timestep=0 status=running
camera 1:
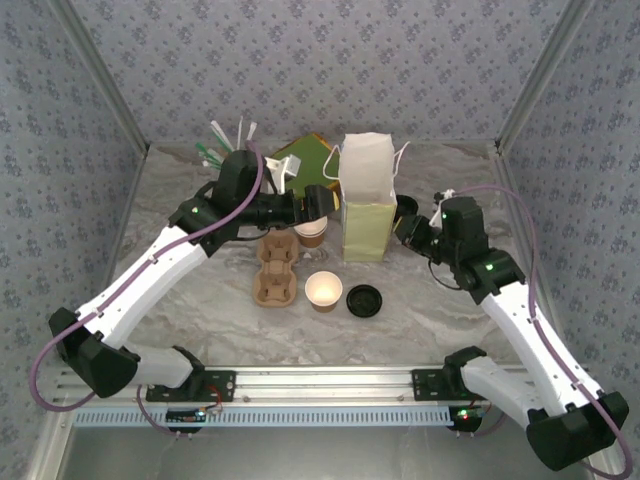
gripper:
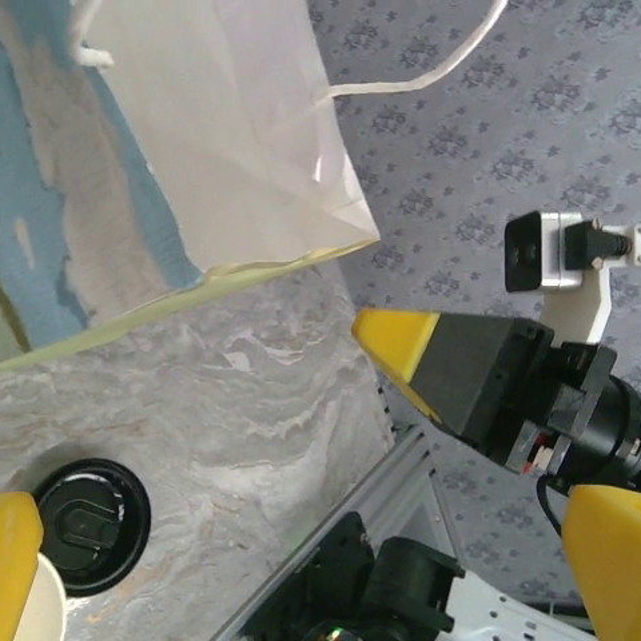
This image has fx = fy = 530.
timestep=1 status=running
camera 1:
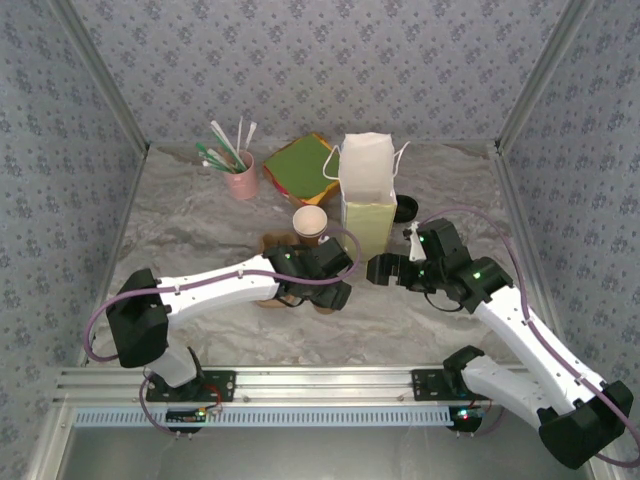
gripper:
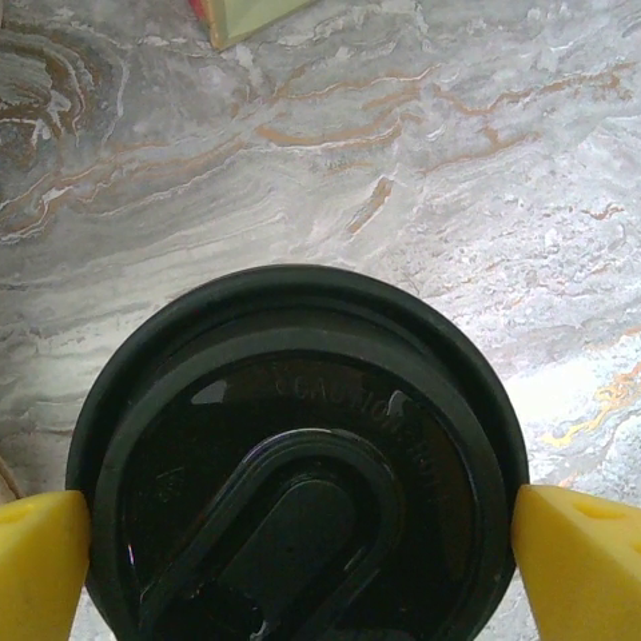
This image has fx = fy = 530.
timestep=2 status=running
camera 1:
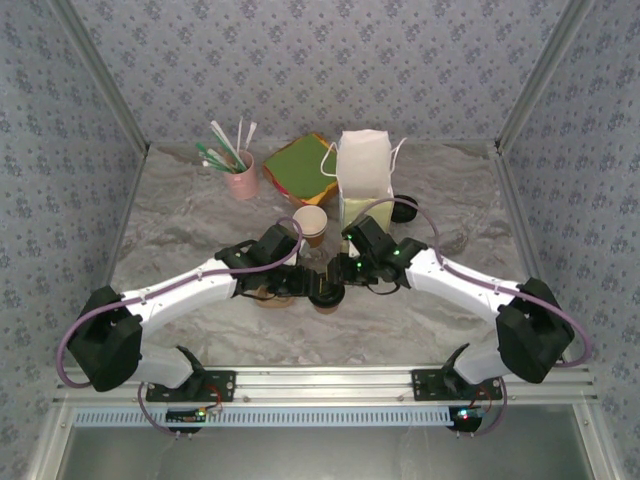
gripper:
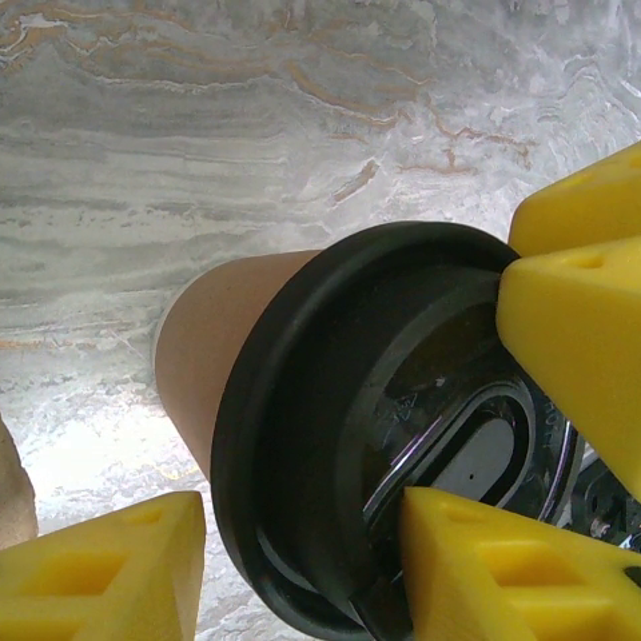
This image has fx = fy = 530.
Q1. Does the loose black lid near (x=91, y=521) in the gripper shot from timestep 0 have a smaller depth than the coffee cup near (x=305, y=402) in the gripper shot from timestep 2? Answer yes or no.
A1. no

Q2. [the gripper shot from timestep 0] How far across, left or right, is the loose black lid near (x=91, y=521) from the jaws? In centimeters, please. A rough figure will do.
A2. left by 15 centimeters

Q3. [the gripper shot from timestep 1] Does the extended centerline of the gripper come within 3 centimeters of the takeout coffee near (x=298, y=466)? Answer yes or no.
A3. yes

